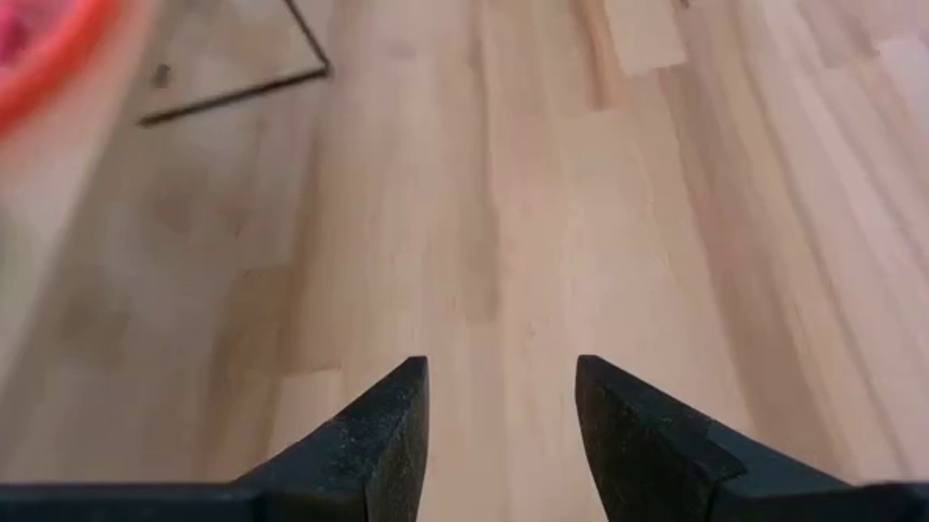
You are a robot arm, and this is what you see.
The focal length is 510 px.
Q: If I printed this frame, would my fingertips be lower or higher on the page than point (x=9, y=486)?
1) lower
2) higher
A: 2
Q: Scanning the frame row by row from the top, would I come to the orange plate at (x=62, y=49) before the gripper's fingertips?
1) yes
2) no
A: 1
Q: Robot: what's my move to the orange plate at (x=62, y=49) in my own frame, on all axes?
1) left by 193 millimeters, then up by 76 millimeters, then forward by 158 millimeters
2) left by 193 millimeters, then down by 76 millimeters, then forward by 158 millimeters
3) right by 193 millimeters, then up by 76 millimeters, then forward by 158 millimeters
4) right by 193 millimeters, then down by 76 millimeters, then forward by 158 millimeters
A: 1
